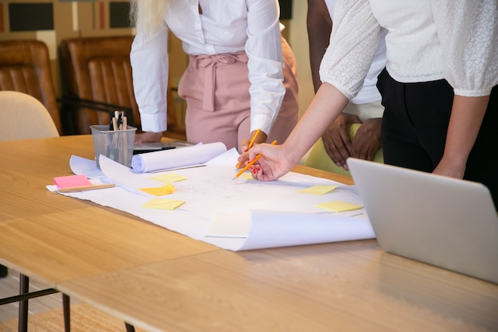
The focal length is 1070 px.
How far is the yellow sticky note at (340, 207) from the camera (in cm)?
195.8
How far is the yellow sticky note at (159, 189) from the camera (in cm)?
206.7
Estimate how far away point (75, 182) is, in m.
2.129
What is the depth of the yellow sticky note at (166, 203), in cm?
198.2
